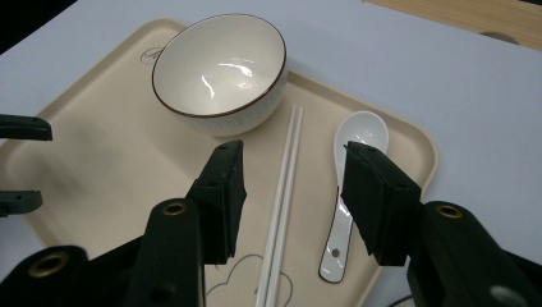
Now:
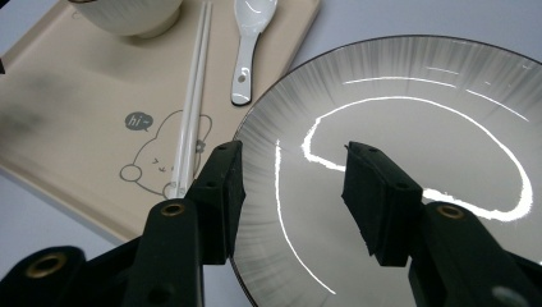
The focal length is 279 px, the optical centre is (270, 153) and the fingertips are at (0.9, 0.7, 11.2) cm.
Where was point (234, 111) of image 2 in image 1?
[320, 285]
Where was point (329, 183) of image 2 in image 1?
out of view
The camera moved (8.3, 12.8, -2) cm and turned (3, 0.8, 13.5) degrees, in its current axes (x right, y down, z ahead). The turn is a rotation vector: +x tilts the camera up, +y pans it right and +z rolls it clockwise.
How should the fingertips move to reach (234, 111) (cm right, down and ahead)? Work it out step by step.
Same point in image 1: (320, 285)
Lens distortion: small
With the camera's turn undone = (320, 285) rotated by (-3, -0.8, -13.5) degrees = (349, 287)
Parallax in y = 287 - 111 = 176 px
Pixels from centre = 287 - 153 = 134 px
Depth = (focal length * move down - pixels from centre * move ahead) / parallax = (279 * 12.8 - 134 * (-2)) / 176 = (3571.2 - (-268)) / 176 = 3839.2 / 176 = 21.8 cm
Right of the camera = (x - centre x) * depth / focal length = (234 - 270) * 21.8 / 279 = -2.8 cm
Down from the camera = (y - centre y) * depth / focal length = (111 - 153) * 21.8 / 279 = -3.3 cm
From the fingertips = (right, down, depth) - fingertips = (-2.8, -3.3, 21.8) - (0.9, 0.7, 11.2) = (-3.7, -4.0, 10.6) cm
Between the fingers? no
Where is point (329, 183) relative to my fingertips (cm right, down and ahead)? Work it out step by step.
Same point in image 1: out of view, so can't triangulate
Depth: about 17.0 cm
Right of the camera = (x - centre x) * depth / focal length = (329 - 270) * 17.0 / 279 = 3.6 cm
Down from the camera = (y - centre y) * depth / focal length = (183 - 153) * 17.0 / 279 = 1.8 cm
From the fingertips = (right, down, depth) - fingertips = (3.6, 1.8, 17.0) - (0.9, 0.7, 11.2) = (2.7, 1.1, 5.8) cm
Between the fingers? no
